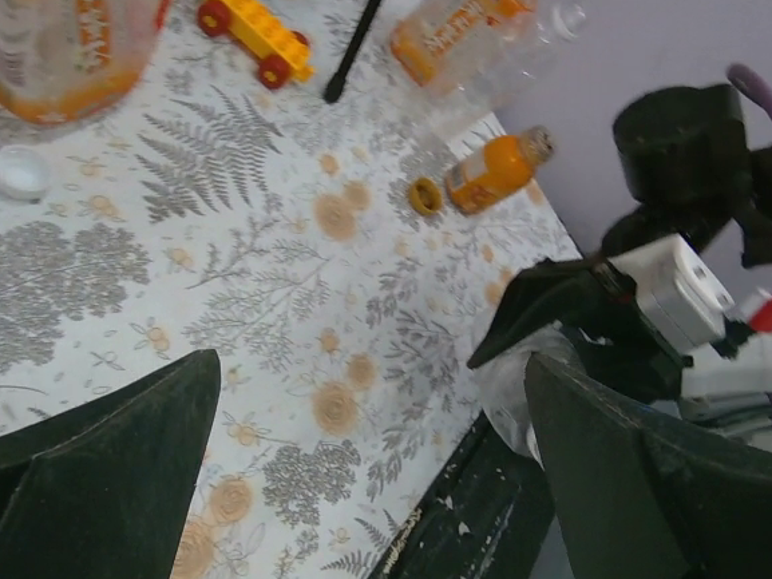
1. Is the bottle at (499,167) within a radius of 210 mm around the gripper fingertips?
no
2. The white cap at (20,169) within 100 mm of the fingers' ends?
no
3. How should I move, left or right, to get my gripper in line with the yellow toy at (232,8)?
left
4. Forward gap along the gripper's pointing direction between gripper tips and the yellow toy at (232,8) in millimeters? Number only.
388
